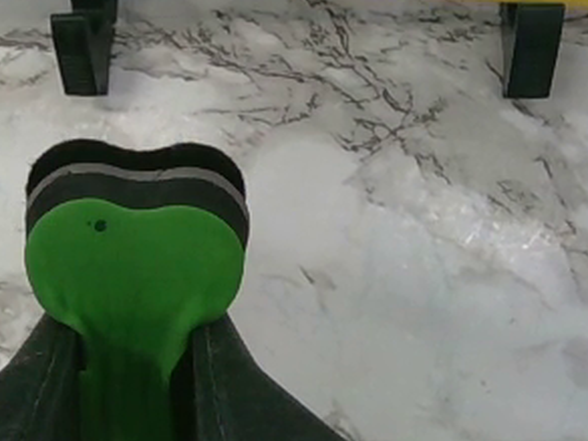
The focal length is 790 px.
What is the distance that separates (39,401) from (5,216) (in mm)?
222

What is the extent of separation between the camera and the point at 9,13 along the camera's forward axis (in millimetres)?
303

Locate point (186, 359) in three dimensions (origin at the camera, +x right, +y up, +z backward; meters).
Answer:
(-0.018, -0.023, -0.128)

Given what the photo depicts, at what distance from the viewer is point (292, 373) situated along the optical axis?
0.932 feet

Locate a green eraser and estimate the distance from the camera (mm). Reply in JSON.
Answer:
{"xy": [131, 282], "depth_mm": 120}

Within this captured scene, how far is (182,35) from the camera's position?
295 mm

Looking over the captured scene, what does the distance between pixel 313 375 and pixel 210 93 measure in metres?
0.109

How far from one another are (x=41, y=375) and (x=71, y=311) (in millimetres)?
19

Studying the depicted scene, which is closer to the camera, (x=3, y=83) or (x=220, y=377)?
(x=220, y=377)

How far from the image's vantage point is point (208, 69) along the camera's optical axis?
293mm

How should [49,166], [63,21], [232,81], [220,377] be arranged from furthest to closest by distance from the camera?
[232,81] → [63,21] → [49,166] → [220,377]

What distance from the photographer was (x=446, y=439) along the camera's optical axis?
27.8cm

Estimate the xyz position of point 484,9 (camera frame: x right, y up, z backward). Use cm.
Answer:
(6.5, 7.3, -28.4)

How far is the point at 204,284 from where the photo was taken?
0.122 m

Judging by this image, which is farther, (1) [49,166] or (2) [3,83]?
(2) [3,83]

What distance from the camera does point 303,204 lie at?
0.942 feet

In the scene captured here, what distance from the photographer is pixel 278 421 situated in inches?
3.57

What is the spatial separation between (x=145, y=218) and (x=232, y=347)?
23 millimetres
